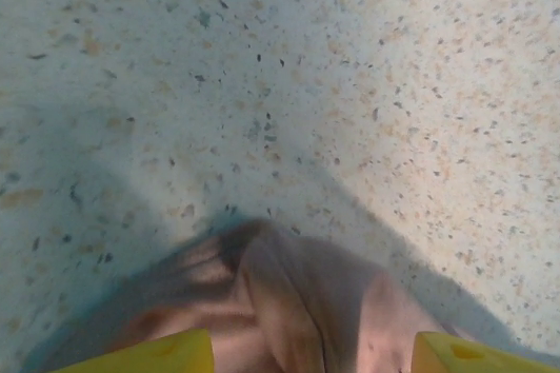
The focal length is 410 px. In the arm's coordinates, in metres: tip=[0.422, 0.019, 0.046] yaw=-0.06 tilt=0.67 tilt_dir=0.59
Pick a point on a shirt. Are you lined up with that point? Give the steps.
Shirt: pixel (286, 296)
Where the gripper would land if it went straight down: (295, 340)
Offset right in the picture ≈ 0.000 m
Offset up in the picture ≈ 0.009 m
Picture right, in the arm's axes = (cos(yaw), sin(yaw)) = (cos(-0.06), sin(-0.06)) = (0.998, -0.060)
Picture up, in the arm's axes = (-sin(yaw), cos(yaw)) = (0.060, 0.998)
Move = offset right × picture right + offset up × picture up = 0.000 × (0.998, -0.060) + 0.009 × (0.060, 0.998) = (0.001, 0.009) m
Target = tip + move = (0.422, 0.019) + (0.001, 0.009) = (0.423, 0.028) m
Length of the move = √(0.001² + 0.009²) = 0.009 m
Lined up (within 0.02 m)? 0.009 < 0.02, so yes
